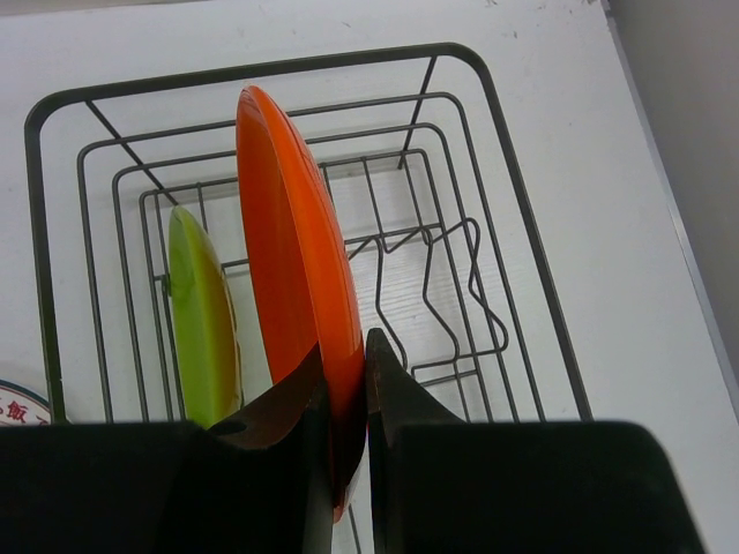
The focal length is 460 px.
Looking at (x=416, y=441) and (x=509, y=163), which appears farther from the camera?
(x=509, y=163)

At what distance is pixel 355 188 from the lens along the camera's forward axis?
0.358 meters

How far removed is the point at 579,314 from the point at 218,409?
0.941 feet

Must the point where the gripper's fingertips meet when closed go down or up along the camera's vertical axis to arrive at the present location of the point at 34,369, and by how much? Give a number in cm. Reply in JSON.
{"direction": "down", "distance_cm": 4.2}

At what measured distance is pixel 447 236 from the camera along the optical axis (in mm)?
357

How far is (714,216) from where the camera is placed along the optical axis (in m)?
0.393

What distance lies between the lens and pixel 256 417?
79 millimetres

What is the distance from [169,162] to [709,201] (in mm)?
444

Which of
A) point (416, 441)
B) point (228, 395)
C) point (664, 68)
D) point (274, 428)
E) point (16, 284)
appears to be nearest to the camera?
point (416, 441)

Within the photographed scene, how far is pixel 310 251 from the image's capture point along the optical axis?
108 millimetres

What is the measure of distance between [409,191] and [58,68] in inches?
11.38

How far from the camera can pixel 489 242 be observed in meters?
0.361

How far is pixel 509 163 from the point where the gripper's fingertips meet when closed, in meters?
0.161

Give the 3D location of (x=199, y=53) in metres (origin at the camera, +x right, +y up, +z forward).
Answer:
(-0.139, 0.183, 0.365)

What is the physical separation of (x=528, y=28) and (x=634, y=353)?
29.5cm

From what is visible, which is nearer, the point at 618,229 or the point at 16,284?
the point at 16,284

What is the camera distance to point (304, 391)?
9.3cm

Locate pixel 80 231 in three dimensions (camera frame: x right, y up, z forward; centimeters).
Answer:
(-21.2, 3.5, 32.8)

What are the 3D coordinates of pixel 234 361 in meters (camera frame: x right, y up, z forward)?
(-0.059, -0.035, 0.196)

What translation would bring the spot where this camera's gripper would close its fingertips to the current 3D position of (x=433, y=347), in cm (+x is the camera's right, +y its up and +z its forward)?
(5.1, -3.1, 19.0)

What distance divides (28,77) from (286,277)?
305mm

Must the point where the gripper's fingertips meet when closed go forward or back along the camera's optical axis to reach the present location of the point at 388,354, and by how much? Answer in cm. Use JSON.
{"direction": "back", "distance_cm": 3.2}

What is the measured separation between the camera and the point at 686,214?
40.2 centimetres

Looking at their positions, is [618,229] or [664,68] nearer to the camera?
[618,229]

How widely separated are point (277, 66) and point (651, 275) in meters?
0.328

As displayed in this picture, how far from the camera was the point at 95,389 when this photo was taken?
0.310m

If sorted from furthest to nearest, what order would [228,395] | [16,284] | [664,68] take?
[664,68] → [16,284] → [228,395]
